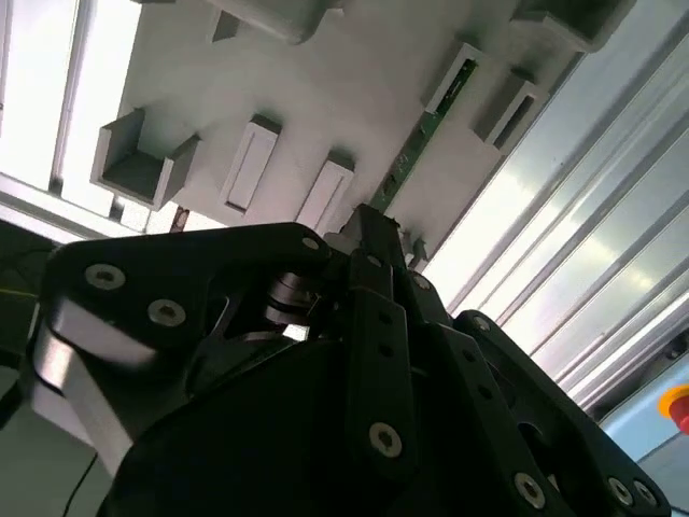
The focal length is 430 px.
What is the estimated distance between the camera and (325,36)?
0.218 meters

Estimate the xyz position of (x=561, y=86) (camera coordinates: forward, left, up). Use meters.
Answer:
(0.232, -0.120, 0.093)

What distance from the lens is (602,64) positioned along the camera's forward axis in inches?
8.93

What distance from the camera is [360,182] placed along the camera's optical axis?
10.19 inches

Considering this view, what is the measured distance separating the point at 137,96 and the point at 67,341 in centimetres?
20.8

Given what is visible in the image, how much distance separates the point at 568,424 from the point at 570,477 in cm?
1.1

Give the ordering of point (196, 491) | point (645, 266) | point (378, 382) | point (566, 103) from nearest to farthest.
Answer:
point (196, 491), point (378, 382), point (566, 103), point (645, 266)

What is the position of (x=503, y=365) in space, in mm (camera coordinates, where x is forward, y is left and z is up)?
(112, -42, -29)

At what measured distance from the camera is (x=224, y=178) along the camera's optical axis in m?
0.260

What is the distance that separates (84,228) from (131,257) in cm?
25.5

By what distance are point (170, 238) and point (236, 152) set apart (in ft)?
0.544

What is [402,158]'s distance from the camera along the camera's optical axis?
0.241 m

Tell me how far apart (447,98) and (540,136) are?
7.3 cm

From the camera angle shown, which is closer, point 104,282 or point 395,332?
point 104,282

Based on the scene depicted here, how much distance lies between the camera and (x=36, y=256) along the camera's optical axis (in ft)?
4.221

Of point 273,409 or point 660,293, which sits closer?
point 273,409

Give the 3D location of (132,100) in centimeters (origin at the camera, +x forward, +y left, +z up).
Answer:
(23.9, 11.9, 8.7)

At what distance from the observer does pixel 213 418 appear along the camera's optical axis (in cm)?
6.4

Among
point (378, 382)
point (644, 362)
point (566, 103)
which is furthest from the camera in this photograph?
point (644, 362)

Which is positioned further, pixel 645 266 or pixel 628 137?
pixel 645 266

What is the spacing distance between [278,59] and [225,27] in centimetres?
3.3

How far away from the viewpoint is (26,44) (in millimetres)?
232

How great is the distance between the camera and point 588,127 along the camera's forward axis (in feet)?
0.802
